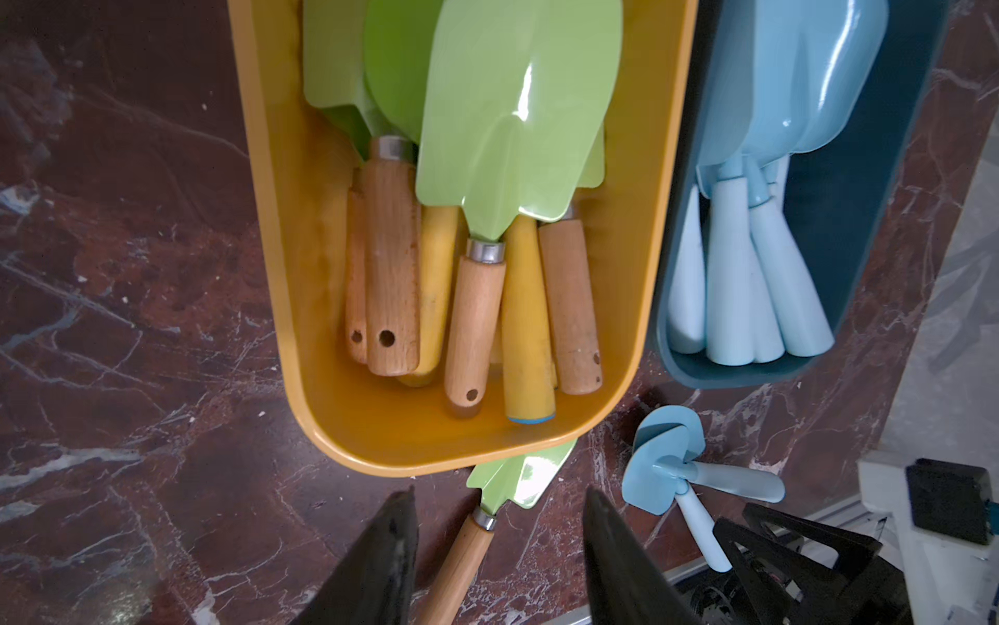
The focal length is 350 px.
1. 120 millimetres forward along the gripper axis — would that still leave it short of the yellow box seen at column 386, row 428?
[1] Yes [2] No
[2]
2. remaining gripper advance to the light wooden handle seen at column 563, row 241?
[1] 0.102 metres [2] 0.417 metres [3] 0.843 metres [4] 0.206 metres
[1]
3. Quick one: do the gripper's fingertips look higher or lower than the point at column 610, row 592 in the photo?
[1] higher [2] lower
[1]
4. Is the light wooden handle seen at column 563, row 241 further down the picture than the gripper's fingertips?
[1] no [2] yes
[1]
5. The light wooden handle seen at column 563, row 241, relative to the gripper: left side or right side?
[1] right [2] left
[1]
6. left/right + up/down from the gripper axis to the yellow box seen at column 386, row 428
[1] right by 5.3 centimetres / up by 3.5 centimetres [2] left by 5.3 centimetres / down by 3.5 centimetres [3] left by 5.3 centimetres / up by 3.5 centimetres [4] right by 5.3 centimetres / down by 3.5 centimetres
[2]
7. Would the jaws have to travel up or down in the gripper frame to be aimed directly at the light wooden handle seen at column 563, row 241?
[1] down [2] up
[2]
